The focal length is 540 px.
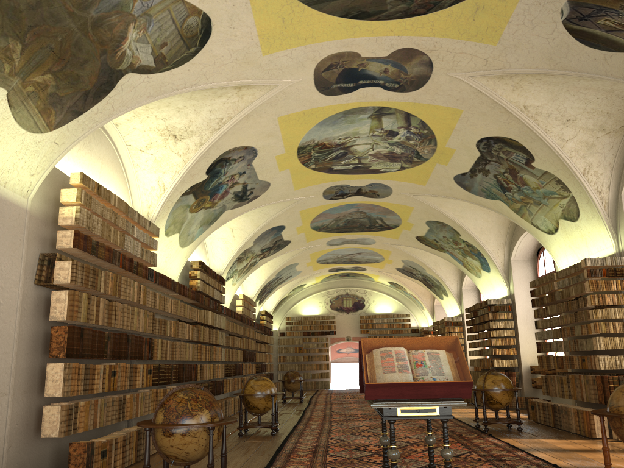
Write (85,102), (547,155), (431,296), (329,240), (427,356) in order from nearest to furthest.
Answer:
(427,356)
(85,102)
(547,155)
(329,240)
(431,296)

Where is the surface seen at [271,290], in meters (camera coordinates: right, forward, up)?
(-2.33, 31.02, -2.62)

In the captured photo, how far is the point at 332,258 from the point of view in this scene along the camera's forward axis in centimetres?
3044

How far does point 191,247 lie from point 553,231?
33.7ft

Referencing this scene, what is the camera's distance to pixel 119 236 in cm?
1018

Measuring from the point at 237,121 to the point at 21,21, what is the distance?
565 centimetres

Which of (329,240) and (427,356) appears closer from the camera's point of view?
(427,356)

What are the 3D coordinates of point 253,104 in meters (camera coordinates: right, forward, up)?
(-1.23, 11.46, 2.98)

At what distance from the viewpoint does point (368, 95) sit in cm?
1210

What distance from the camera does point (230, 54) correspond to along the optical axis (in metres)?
9.50

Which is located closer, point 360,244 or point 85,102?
point 85,102

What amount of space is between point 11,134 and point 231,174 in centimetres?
712

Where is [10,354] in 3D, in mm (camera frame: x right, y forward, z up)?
(-4241, 7604, -1550)

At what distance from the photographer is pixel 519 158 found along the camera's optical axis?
13.2 m

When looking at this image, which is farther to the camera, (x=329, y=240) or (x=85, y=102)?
(x=329, y=240)

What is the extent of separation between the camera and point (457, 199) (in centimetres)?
1750

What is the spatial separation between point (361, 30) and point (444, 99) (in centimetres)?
309

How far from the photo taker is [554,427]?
43.8ft

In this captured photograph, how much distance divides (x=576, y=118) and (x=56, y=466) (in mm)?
11976

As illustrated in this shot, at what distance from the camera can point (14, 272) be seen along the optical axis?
776cm

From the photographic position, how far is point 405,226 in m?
22.6

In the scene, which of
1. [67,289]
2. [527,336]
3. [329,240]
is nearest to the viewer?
[67,289]

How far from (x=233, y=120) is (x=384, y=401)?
7481 millimetres
